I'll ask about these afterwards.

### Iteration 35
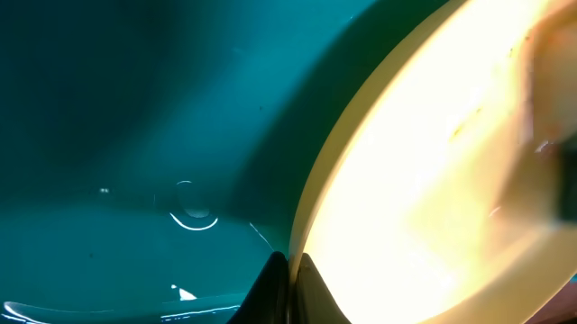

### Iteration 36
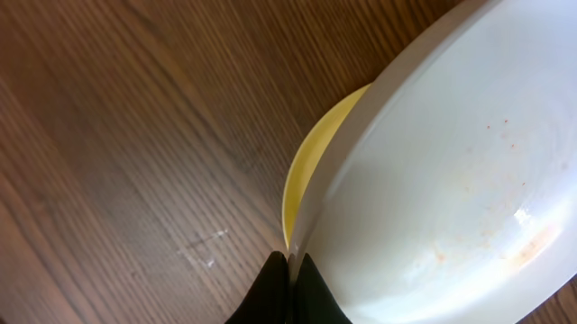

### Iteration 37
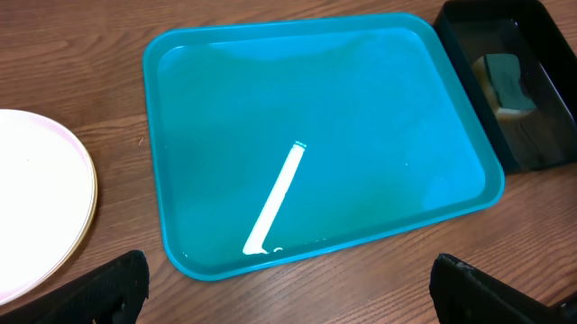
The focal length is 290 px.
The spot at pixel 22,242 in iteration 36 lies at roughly 0.239 m from the camera.
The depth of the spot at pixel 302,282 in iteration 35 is 0.072 m.
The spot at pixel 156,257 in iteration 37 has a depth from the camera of 0.289 m.
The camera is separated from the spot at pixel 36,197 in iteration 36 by 0.230 m.
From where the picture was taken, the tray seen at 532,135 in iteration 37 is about 0.412 m away.
